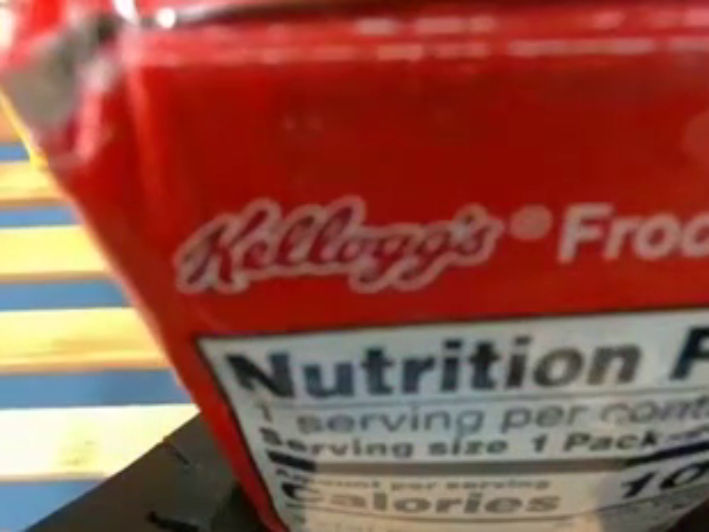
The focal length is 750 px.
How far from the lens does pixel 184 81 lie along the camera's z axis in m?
0.036

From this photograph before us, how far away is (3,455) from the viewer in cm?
16.3

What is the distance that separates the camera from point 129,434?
165 millimetres

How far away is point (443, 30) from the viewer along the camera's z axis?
35 millimetres

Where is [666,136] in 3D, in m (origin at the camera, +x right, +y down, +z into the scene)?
(0.015, -0.006, 0.036)

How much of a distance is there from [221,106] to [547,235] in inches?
0.72

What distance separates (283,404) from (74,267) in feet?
0.526

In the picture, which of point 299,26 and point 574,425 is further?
point 574,425

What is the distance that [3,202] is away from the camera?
216 millimetres

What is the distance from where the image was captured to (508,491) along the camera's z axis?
0.223 ft

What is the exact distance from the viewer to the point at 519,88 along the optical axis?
0.035 metres

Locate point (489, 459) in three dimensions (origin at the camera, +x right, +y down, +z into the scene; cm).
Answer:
(1.1, 1.6, 6.2)

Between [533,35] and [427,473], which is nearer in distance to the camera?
[533,35]

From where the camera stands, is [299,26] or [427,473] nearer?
[299,26]

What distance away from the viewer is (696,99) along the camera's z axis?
3.5 centimetres

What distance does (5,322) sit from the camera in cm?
18.9

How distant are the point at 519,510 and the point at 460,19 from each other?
52 mm

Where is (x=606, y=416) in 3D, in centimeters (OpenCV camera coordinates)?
(1.9, 1.1, 5.5)

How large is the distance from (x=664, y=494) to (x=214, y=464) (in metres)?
0.042

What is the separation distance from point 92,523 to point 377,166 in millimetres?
41

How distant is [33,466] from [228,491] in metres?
0.113
